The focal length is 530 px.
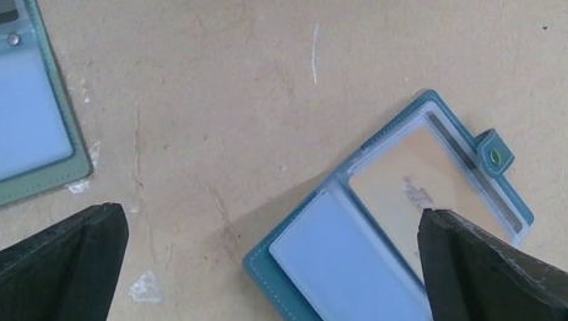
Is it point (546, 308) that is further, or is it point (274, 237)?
point (274, 237)

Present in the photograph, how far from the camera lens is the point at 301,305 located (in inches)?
10.49

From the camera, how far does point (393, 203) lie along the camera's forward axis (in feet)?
0.97

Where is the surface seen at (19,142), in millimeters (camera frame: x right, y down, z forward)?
(-135, -9, 271)

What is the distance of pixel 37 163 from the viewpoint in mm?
272

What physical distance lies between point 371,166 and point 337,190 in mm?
23

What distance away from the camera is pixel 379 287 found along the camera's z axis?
0.29m

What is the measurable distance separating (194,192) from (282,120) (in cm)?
6.4

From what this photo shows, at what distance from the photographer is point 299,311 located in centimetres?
26.6

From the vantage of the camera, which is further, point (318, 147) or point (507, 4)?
point (507, 4)

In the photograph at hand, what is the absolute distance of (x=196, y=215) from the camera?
29.4cm

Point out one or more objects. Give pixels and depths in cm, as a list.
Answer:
- card holder [347,287]: 27.8 cm

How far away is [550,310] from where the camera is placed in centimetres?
7.7

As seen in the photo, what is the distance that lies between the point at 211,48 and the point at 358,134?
9.9cm

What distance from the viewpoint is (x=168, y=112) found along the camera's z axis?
295mm

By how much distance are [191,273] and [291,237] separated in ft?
0.20

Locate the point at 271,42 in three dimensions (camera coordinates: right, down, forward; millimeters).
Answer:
(-7, -70, 307)

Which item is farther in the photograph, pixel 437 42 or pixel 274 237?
pixel 437 42
